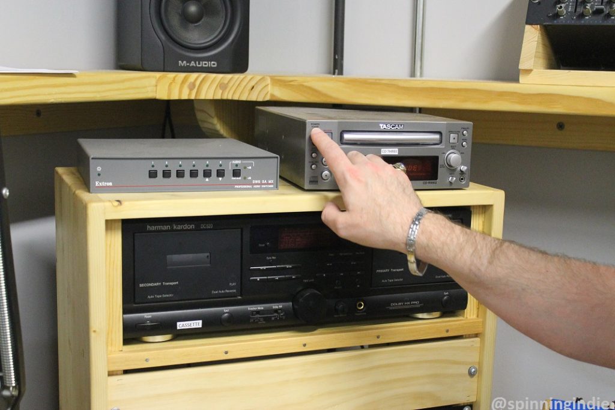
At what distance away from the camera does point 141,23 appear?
1.08 metres

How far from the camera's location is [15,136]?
1.08 meters

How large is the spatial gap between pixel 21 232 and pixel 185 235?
1.36ft

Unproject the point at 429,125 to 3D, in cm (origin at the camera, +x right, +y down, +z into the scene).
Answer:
(17, -11, 91)

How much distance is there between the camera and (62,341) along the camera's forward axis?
1.02 meters

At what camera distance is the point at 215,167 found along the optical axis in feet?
2.82

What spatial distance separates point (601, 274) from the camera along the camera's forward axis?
2.45 ft

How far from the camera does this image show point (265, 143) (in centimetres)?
104

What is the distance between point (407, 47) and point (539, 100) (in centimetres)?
50

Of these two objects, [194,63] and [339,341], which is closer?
[339,341]

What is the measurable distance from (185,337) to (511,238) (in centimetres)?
73

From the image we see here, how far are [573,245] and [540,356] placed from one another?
0.80ft

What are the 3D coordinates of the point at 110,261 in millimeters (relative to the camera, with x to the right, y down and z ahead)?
(-235, 68, 808)

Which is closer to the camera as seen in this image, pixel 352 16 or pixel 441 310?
pixel 441 310

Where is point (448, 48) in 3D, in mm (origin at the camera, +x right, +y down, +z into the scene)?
(283, -313, 1354)

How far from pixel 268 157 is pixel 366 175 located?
14cm

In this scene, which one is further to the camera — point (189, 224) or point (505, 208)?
point (505, 208)

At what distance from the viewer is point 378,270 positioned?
94cm

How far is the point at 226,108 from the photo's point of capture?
1.19 metres

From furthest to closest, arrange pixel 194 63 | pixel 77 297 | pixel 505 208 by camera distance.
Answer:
pixel 505 208
pixel 194 63
pixel 77 297

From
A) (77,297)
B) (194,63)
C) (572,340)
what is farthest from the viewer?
(194,63)

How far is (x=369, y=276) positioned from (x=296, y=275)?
4.2 inches

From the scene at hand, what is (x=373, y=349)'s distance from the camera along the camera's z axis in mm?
945
